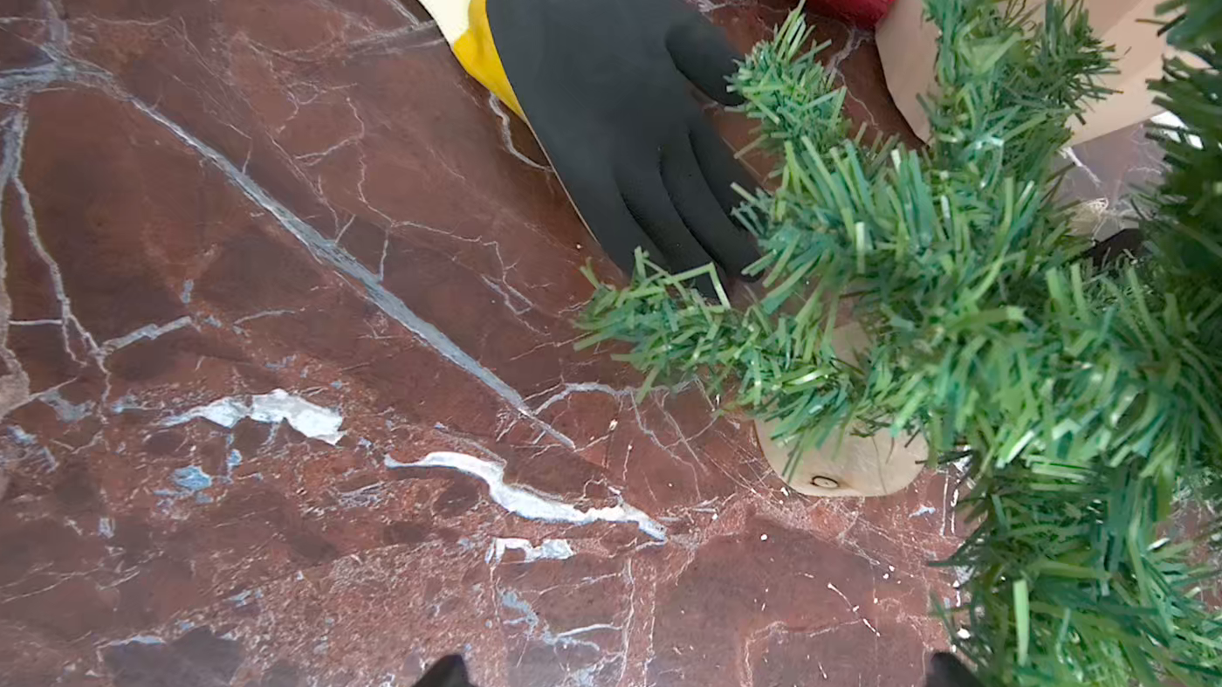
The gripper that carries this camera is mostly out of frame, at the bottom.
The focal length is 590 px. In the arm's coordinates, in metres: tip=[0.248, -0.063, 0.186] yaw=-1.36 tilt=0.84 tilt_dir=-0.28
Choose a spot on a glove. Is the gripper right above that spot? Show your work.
Glove: pixel (585, 45)
Going straight down, the gripper lands at: (499, 577)
Offset right in the picture ≈ 0.016 m
Offset up in the picture ≈ 0.226 m
Picture right, in the arm's axes = (cos(yaw), sin(yaw)) = (cos(-1.36), sin(-1.36)) = (0.209, -0.978)
Picture up, in the arm's axes = (-sin(yaw), cos(yaw)) = (0.978, 0.209)
Move = offset right × picture right + offset up × picture up = 0.016 × (0.209, -0.978) + 0.226 × (0.978, 0.209) = (0.224, 0.032) m
New position = tip + move = (0.248, -0.063) + (0.224, 0.032) = (0.472, -0.031) m
Distance to move = √(0.224² + 0.032²) = 0.226 m
Lined up (within 0.02 m)? 0.226 ≥ 0.02, so no
